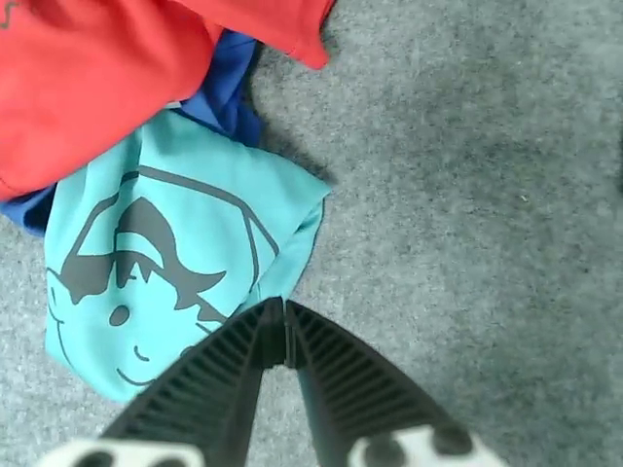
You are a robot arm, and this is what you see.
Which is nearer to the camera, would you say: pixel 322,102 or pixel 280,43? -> pixel 280,43
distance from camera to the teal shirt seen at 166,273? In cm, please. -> 21.1
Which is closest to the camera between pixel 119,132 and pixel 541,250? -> pixel 119,132
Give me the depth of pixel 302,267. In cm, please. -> 24.2
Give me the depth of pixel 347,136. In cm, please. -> 24.4
